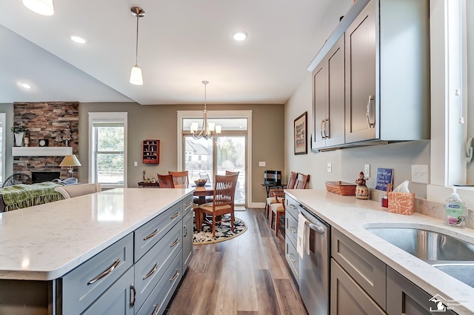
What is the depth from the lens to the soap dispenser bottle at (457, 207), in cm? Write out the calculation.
Edges: (454, 186), (456, 227)
Real size across the view ≈ 19.3 cm
Size in pixels = √((456 - 454)² + (227 - 186)²) = 41 px
Focal length ≈ 210 px
Distance from the camera = focal length × real size / size in pixels = 210 × 19.3 / 41 = 98.9 cm
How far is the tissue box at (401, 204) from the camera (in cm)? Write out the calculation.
Edges: (388, 203), (414, 203)
Real size across the view ≈ 16.4 cm
Size in pixels = 414 - 388 = 26 px
Distance from the camera = focal length × real size / size in pixels = 210 × 16.4 / 26 = 132.5 cm
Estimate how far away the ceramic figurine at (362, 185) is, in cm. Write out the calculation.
Edges: (362, 171), (362, 199)
Real size across the view ≈ 23.3 cm
Size in pixels = 199 - 171 = 28 px
Distance from the camera = focal length × real size / size in pixels = 210 × 23.3 / 28 = 174.8 cm
